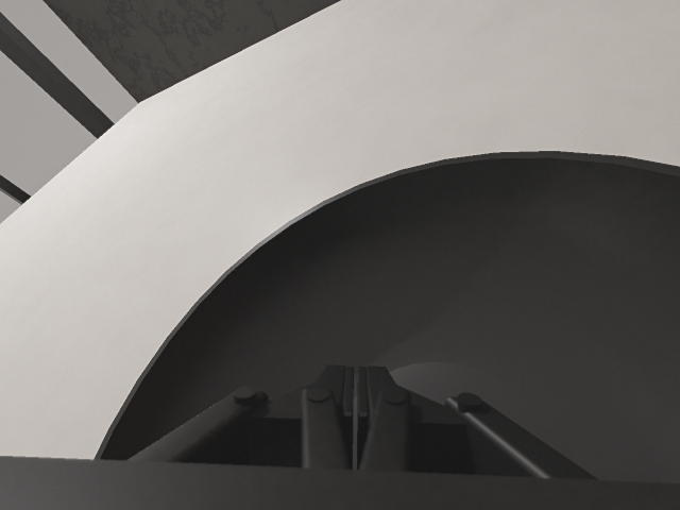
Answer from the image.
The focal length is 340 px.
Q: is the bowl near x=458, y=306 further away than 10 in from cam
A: No
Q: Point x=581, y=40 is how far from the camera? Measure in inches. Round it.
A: Looks like 8 in.
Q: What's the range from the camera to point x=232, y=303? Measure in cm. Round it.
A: The camera is 14 cm from point x=232, y=303.
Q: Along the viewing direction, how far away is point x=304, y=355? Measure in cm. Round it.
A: Estimated at 14 cm.
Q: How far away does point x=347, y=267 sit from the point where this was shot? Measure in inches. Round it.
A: Roughly 5 in from the viewpoint.
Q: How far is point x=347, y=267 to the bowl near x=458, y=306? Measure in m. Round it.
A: That's roughly 0.04 m.
